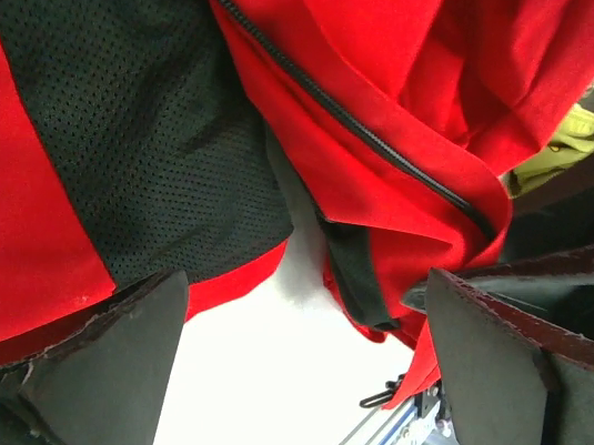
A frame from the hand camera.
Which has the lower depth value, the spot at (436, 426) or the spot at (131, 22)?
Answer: spot at (131, 22)
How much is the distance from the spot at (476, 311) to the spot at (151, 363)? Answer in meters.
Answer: 0.085
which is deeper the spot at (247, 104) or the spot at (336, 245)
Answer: spot at (336, 245)
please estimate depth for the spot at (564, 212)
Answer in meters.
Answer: 0.193
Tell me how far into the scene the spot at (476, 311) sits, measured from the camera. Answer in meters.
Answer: 0.102
